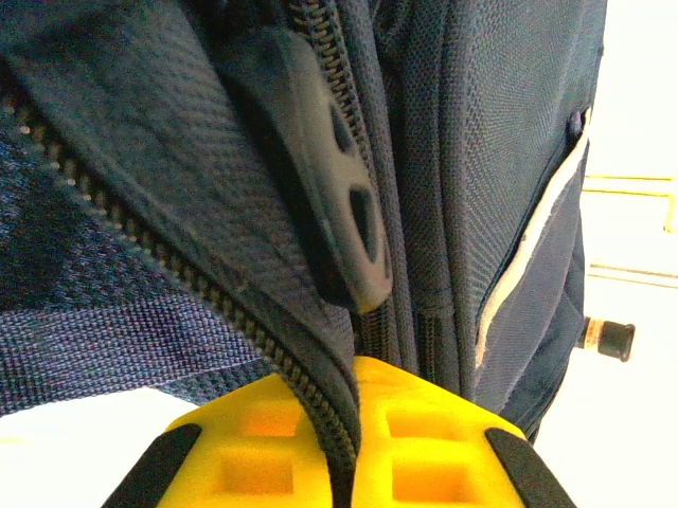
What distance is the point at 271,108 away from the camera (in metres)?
0.060

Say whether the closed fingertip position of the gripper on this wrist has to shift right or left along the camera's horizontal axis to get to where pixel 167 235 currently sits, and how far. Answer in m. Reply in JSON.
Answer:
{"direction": "left", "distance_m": 0.020}

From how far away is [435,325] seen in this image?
0.369ft

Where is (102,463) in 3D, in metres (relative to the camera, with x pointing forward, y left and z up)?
(0.128, 0.074, -0.066)

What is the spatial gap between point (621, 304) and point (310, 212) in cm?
89.6

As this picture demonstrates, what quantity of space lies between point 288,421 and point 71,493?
0.324ft

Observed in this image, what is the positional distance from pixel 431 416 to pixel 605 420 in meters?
0.791

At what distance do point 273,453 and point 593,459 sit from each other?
2.619 feet

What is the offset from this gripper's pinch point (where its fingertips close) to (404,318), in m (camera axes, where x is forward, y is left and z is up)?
(0.008, -0.016, 0.013)

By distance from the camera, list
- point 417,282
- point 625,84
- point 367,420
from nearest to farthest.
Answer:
point 367,420
point 417,282
point 625,84

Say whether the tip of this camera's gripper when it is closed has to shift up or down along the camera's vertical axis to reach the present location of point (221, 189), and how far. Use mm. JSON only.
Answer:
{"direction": "up", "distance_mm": 38}

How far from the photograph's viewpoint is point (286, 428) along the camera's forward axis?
7.0 centimetres

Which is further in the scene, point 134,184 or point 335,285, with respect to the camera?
point 335,285

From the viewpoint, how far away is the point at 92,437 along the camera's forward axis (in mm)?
125

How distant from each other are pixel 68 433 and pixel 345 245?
4.36 inches

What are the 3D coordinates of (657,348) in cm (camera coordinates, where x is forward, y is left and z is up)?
(70.5, -54.9, -16.6)

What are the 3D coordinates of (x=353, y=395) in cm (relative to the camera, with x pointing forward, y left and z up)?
(6.5, -0.2, -2.2)

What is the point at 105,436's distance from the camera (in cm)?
12.8

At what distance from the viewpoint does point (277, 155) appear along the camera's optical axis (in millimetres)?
62

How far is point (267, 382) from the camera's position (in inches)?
3.07

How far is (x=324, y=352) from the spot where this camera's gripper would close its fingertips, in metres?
0.036

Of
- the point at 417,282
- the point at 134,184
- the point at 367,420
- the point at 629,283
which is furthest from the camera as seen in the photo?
the point at 629,283

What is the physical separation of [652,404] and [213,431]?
32.78 inches

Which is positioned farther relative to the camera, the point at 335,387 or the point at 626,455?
the point at 626,455

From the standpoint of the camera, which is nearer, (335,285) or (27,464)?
(335,285)

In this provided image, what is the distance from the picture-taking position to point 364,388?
0.076m

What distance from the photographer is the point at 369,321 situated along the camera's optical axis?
94mm
